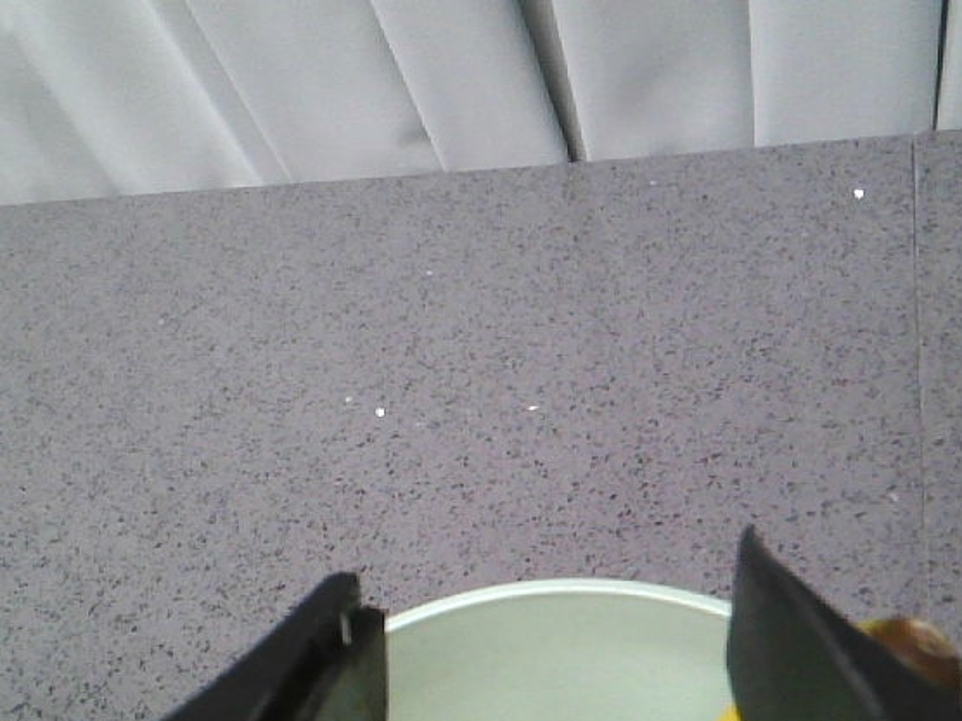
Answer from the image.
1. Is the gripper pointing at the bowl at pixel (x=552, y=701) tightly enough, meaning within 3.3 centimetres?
no
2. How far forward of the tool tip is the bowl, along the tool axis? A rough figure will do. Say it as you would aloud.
seven centimetres
